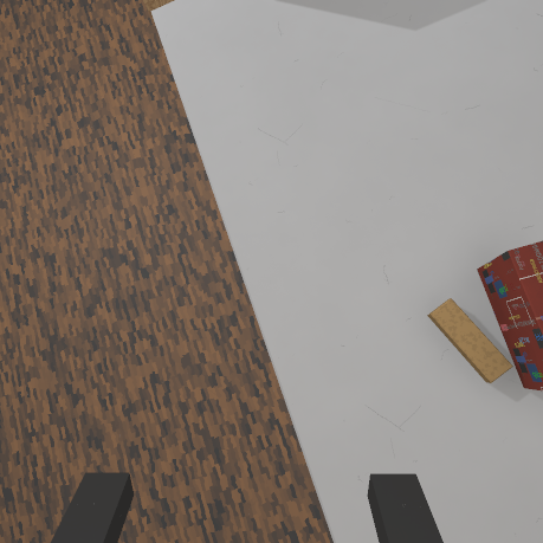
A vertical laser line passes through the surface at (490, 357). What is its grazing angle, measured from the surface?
Roughly 90 degrees
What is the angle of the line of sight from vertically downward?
Roughly 14 degrees
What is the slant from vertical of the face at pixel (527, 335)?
Roughly 0 degrees
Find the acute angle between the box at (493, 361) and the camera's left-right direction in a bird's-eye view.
Roughly 53 degrees
